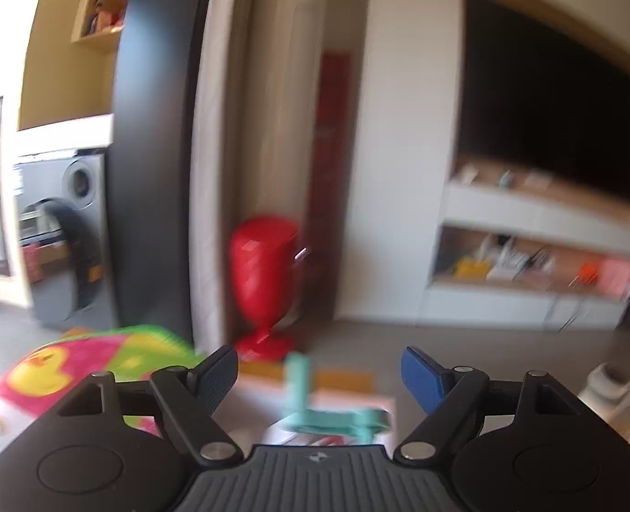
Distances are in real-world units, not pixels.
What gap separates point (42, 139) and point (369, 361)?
1.785m

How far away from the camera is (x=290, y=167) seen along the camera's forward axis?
1.406 meters

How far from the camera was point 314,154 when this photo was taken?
5.829 ft

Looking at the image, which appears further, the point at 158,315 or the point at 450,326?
the point at 450,326

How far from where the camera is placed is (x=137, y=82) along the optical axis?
991 millimetres

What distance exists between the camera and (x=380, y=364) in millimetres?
1421

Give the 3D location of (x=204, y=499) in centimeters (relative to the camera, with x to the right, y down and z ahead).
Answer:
(-1.8, 3.8, 4.1)

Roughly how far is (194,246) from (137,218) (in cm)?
25.9

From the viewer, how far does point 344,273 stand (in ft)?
5.536

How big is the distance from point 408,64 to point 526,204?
0.941 meters

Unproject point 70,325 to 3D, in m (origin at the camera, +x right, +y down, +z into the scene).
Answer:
(-1.158, 0.315, 1.273)

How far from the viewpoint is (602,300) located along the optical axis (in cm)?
168.0

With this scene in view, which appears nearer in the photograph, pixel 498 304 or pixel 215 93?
pixel 215 93

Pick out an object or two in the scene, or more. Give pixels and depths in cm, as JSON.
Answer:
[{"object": "red bin", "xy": [264, 263], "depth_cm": 114.1}]

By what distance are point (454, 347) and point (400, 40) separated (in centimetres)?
152.7

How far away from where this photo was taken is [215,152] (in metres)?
1.068

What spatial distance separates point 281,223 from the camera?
125.4 cm

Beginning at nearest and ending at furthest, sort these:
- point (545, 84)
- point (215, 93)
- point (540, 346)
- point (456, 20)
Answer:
point (215, 93) < point (456, 20) < point (545, 84) < point (540, 346)
